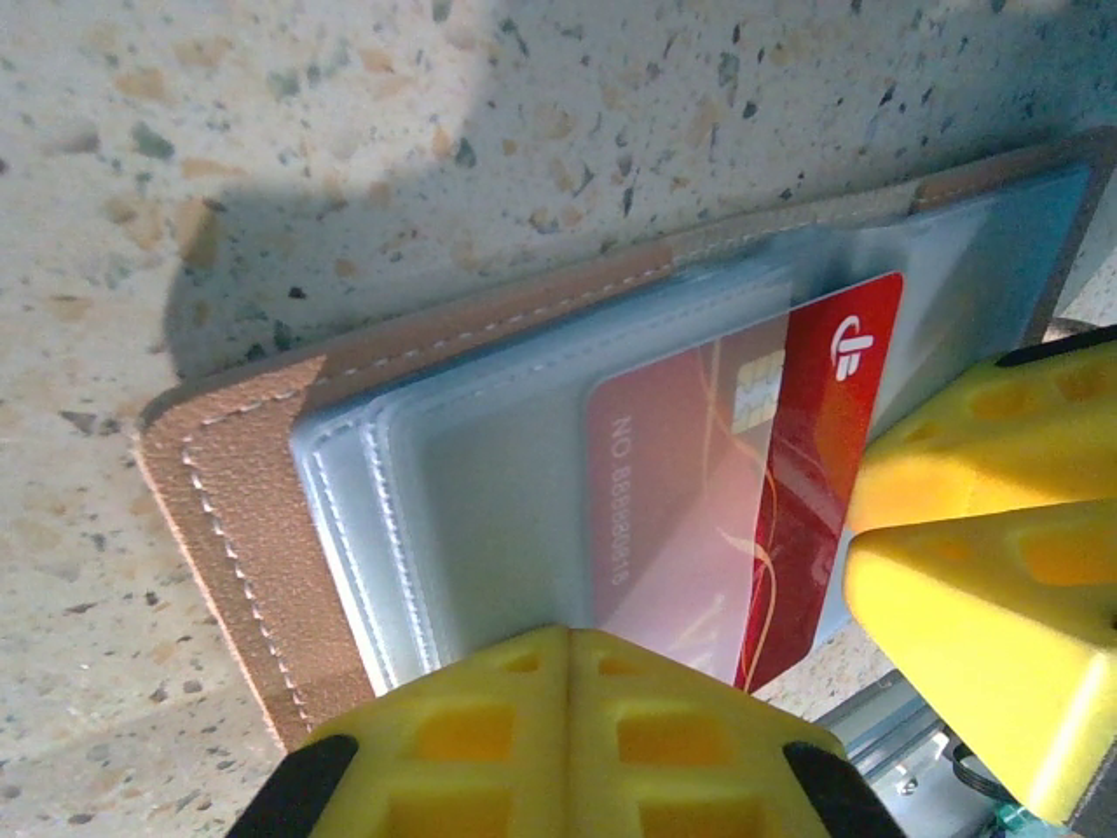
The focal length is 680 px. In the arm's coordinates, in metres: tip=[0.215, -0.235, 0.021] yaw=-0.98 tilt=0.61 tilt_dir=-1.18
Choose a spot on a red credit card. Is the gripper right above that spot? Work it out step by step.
Red credit card: pixel (829, 419)
Going straight down, the gripper lands at: (520, 607)
Gap right in the image: about 0.048 m
Gap up in the image: about 0.023 m
Image right, in the arm's axes = (cos(yaw), sin(yaw)) = (cos(-0.98), sin(-0.98)) = (0.557, -0.830)
Image up, in the arm's axes = (-sin(yaw), cos(yaw)) = (0.830, 0.557)
Move = gap right * image right + gap up * image up = 0.048 * (0.557, -0.830) + 0.023 * (0.830, 0.557) = (0.046, -0.027) m
Goal = tip + move = (0.215, -0.235) + (0.046, -0.027) = (0.261, -0.262) m
Length of the move = sqrt(0.046^2 + (-0.027)^2) = 0.053 m
Lined up (within 0.02 m)? 0.053 >= 0.02, so no
